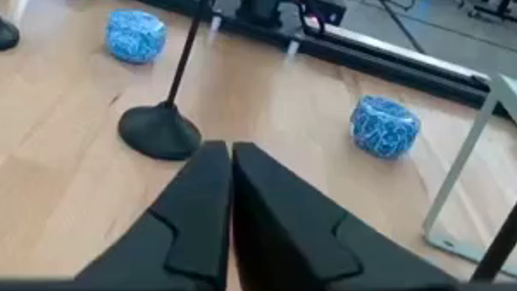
the blue patterned bowl near 385,126 span across (centimeters): 6.1
